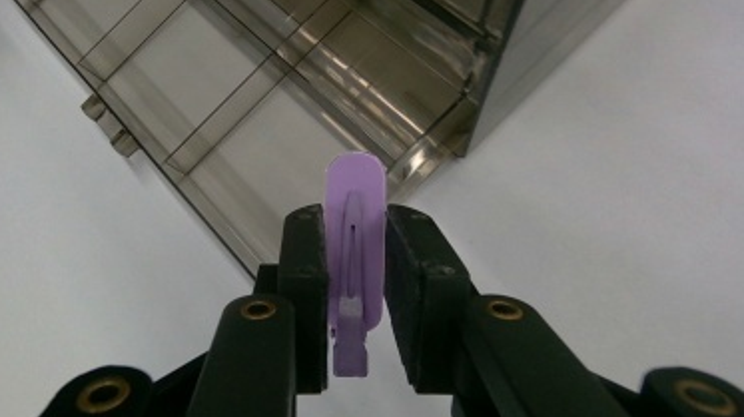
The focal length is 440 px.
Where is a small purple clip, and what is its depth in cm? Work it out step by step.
Pixel: (354, 242)
Edge pixels: (355, 152), (355, 376)
Size in pixels = 376 - 152 = 224 px
Actual size ≈ 4.7 cm
Depth = focal length × actual size / size in pixels = 440 × 4.7 / 224 = 9.2 cm
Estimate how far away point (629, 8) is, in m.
0.17
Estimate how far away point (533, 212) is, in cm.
16.3
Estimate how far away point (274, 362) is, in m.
0.06
